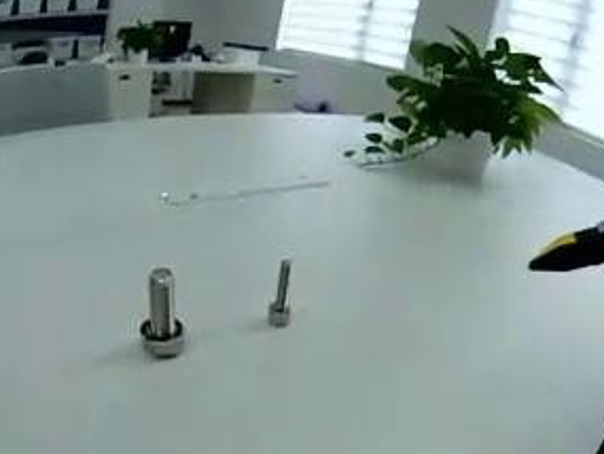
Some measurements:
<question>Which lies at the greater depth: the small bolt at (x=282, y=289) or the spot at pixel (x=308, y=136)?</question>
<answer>the spot at pixel (x=308, y=136)</answer>
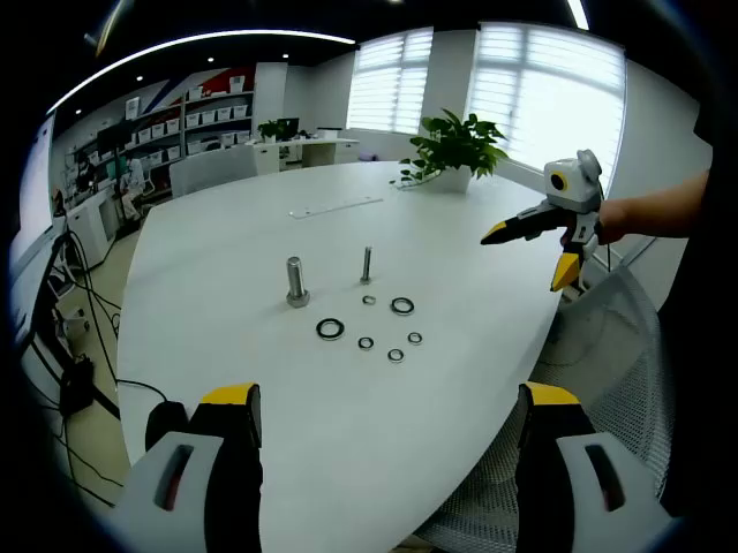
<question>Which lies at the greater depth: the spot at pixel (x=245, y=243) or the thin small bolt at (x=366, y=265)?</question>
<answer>the spot at pixel (x=245, y=243)</answer>
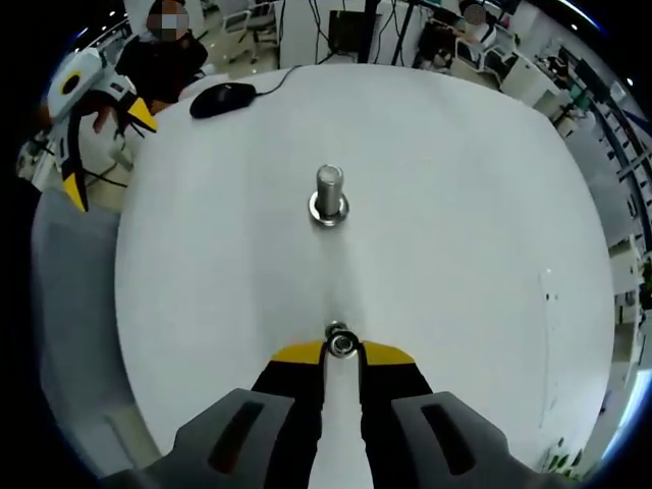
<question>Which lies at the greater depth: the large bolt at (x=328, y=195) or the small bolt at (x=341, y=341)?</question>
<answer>the large bolt</answer>
